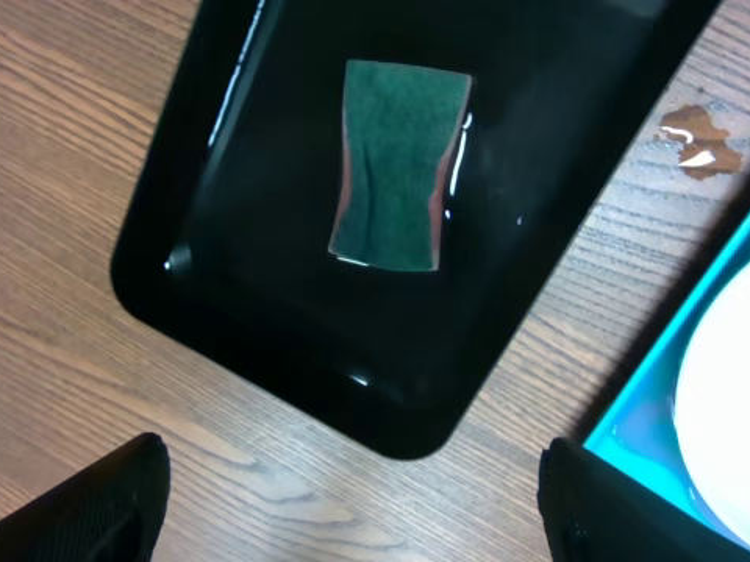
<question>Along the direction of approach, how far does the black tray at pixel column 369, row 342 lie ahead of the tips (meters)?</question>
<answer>approx. 0.163 m</answer>
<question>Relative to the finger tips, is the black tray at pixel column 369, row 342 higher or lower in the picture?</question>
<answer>higher</answer>
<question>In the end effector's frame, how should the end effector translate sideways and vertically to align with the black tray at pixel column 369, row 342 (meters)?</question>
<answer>right: 0.008 m, down: 0.079 m</answer>
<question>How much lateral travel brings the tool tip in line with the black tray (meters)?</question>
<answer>right: 0.008 m</answer>
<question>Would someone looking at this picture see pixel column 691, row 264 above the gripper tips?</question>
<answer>yes</answer>
